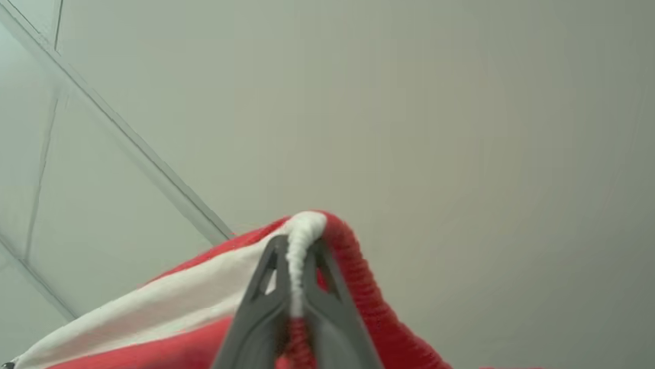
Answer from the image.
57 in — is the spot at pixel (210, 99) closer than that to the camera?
Yes.
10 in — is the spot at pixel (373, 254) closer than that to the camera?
No.
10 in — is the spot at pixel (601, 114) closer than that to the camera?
No.
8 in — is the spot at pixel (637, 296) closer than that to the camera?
No.
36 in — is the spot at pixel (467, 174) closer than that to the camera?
Yes.
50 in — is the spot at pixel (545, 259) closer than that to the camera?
Yes.
